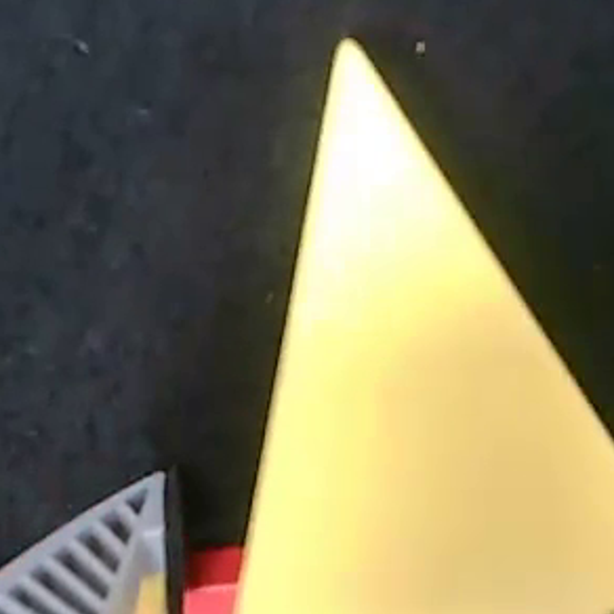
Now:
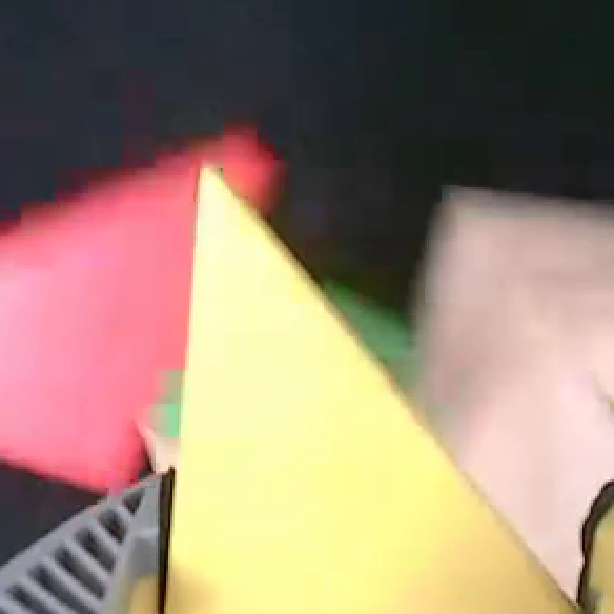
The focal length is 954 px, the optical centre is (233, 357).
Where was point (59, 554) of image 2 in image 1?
on the gripper
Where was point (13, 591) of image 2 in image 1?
on the gripper
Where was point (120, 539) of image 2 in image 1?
on the gripper
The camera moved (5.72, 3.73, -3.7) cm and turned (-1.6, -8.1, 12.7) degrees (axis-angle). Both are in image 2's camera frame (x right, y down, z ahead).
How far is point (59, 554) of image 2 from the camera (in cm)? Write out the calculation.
Match in image 1: it moves with the camera, so can't triangulate
Depth: about 10.8 cm
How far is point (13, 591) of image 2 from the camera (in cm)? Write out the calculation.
Match in image 1: it moves with the camera, so can't triangulate
Depth: about 10.1 cm
